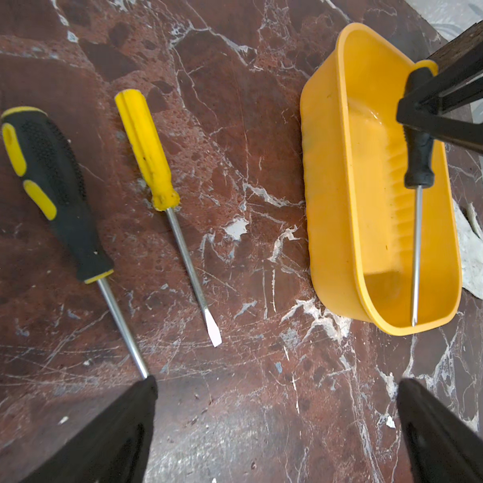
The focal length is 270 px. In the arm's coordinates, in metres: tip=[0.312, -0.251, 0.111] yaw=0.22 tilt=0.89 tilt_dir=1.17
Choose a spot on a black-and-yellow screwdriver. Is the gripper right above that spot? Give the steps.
Black-and-yellow screwdriver: pixel (44, 162)
Going straight down, the gripper lands at: (184, 353)
Offset right in the picture ≈ -0.080 m
Offset up in the picture ≈ 0.091 m
Picture right, in the arm's axes = (cos(yaw), sin(yaw)) = (cos(0.22), sin(0.22)) = (0.976, 0.218)
Picture up, in the arm's axes = (-sin(yaw), cos(yaw)) = (-0.218, 0.976)
Move = offset right × picture right + offset up × picture up = -0.080 × (0.976, 0.218) + 0.091 × (-0.218, 0.976) = (-0.098, 0.071) m
Goal = tip + move = (0.312, -0.251) + (-0.098, 0.071) = (0.214, -0.180) m
Distance to move = √((-0.098)² + 0.071²) = 0.121 m
Lined up (within 0.02 m)? 0.121 ≥ 0.02, so no
